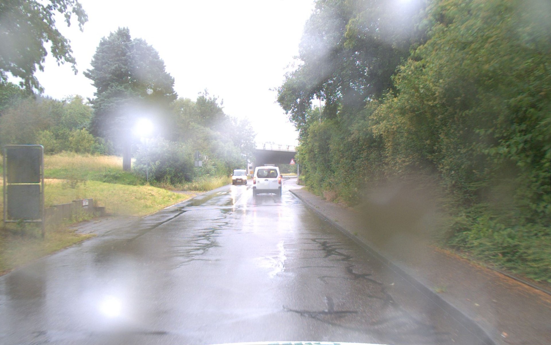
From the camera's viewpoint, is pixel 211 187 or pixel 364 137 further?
pixel 211 187

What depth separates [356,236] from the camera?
10.5 m

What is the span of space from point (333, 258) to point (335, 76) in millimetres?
13858

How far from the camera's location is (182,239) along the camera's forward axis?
35.8 feet

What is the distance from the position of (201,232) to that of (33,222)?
393cm

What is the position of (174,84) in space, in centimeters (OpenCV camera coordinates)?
(-937, -777, 4315)

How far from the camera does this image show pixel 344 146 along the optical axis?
1879 cm

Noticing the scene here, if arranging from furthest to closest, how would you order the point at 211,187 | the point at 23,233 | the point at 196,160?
1. the point at 196,160
2. the point at 211,187
3. the point at 23,233

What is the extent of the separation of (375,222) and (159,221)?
6.78 m

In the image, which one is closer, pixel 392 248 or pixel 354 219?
pixel 392 248

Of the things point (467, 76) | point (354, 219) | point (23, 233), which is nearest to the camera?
point (467, 76)

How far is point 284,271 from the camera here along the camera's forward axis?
24.1 feet

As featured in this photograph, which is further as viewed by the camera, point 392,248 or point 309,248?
point 309,248

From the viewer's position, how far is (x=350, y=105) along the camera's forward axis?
68.7 ft

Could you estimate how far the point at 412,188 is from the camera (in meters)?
12.5

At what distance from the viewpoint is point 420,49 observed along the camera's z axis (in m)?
6.85

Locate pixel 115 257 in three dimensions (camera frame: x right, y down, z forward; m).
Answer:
(-2.99, 1.51, 8.71)

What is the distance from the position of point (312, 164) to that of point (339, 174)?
29.3 feet

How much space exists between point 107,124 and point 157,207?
20902mm

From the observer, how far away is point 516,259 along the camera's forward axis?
6.39 m

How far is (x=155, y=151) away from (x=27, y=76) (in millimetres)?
25987

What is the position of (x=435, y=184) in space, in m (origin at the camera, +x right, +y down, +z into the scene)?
(3.77, 0.28, 10.89)

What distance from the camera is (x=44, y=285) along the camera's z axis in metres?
10.4
